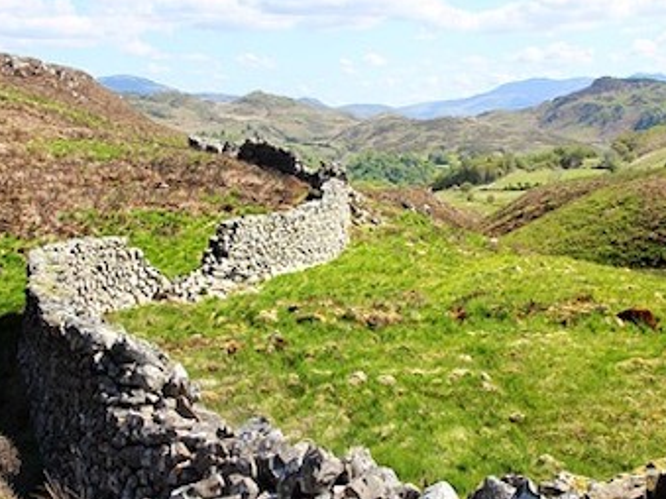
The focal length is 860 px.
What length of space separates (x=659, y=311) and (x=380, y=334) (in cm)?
1020

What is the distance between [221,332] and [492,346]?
8237 mm

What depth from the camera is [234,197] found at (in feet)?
158

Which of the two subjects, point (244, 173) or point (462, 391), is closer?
point (462, 391)

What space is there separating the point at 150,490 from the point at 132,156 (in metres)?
46.5

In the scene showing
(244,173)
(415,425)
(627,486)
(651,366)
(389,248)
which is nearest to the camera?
(627,486)

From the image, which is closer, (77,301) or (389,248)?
(77,301)

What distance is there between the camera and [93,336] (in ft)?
56.2

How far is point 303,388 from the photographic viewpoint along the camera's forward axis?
21692 millimetres

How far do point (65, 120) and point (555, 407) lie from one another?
5823 cm

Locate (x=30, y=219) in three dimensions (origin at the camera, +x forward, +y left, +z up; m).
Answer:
(40.29, 13.76, 1.38)

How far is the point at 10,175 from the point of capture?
155 ft

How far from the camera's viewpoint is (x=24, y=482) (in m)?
17.3

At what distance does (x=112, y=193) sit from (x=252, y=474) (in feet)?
117

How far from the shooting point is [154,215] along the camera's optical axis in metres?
42.9

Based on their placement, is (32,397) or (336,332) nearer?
(32,397)

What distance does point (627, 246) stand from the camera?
253ft

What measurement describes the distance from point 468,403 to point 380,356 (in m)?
4.07

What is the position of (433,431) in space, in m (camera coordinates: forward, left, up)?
(18.92, -2.22, -4.02)

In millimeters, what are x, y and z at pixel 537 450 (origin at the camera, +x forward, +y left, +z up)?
(18173, -4374, -4312)

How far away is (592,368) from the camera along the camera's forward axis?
2372 cm

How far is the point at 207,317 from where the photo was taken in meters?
28.6

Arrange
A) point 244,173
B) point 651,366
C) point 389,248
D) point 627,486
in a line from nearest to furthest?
point 627,486 → point 651,366 → point 389,248 → point 244,173
